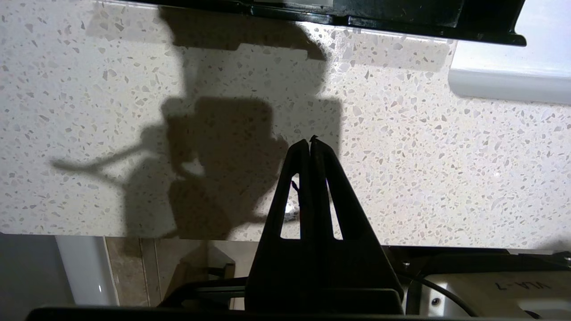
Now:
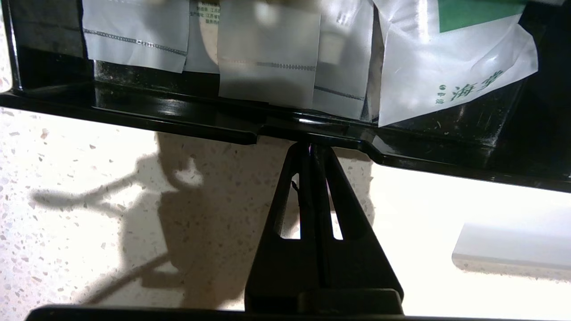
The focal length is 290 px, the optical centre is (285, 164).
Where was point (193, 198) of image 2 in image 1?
[190, 12]
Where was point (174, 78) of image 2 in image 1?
out of view
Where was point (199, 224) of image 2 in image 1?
[198, 45]
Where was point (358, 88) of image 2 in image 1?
out of view
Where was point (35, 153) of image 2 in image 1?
out of view
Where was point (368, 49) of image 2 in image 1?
out of view
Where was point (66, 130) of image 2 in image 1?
out of view
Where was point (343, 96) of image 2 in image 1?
out of view
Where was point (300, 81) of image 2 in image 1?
out of view
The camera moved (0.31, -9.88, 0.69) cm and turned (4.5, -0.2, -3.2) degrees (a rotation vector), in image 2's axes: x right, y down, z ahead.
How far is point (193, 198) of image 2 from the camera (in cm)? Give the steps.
In image 1: (190, 12)
Lens distortion: small
Corrected for the turn = (190, 12) rotated by (-4.5, 0.2, 3.2) degrees = (202, 35)
Parallax in y = 35 - 198 = -163 px
Pixels from centre = 35 - 164 = -129 px
Depth = (focal length * move down - pixels from centre * move ahead) / parallax = (290 * (-9.88) - (-129) * 0.69) / (-163) = (-2865.2 - (-89.01)) / (-163) = -2776.19 / (-163) = 17.0 cm
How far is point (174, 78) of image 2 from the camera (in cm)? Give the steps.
In image 1: out of view, so can't triangulate
Estimated depth ≈ 13.8 cm
